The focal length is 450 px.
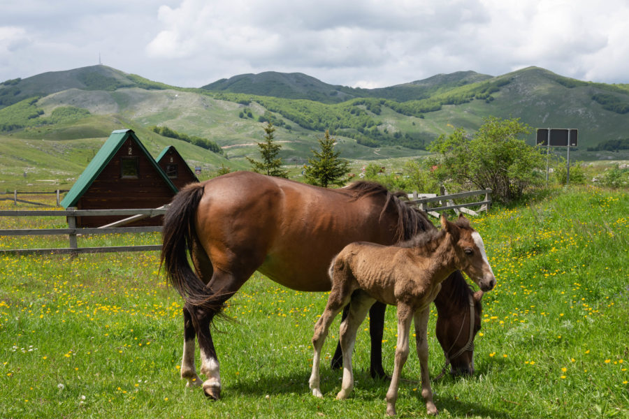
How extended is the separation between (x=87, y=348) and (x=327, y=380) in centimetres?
334

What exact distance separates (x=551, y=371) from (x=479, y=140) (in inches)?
795

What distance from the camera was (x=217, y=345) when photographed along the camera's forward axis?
6430 mm

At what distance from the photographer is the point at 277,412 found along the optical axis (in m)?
4.42

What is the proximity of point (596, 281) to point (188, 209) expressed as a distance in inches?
275

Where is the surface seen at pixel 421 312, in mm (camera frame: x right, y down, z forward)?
(1081, 1039, 4551)

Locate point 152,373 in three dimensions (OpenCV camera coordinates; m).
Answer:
(-1.96, 1.98, 5.46)

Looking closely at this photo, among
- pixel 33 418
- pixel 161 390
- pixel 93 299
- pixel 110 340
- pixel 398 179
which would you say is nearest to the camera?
pixel 33 418

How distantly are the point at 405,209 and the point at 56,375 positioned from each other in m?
4.46

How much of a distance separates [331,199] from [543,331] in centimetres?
326

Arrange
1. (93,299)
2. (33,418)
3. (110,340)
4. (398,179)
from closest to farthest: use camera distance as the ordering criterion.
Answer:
(33,418)
(110,340)
(93,299)
(398,179)

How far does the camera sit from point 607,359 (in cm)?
474

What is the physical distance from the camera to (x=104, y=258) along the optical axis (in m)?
13.4

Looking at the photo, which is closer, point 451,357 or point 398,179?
point 451,357

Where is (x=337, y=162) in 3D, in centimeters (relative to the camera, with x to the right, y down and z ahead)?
(175, -353, 3375)

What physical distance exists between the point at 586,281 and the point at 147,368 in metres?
7.33

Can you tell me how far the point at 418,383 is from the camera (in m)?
5.13

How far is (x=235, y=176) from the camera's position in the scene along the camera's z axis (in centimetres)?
551

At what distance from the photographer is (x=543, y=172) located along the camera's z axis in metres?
23.2

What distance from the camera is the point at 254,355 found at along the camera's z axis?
604cm

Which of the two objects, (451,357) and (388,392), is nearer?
(388,392)

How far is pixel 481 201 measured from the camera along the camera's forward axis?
22.7 metres
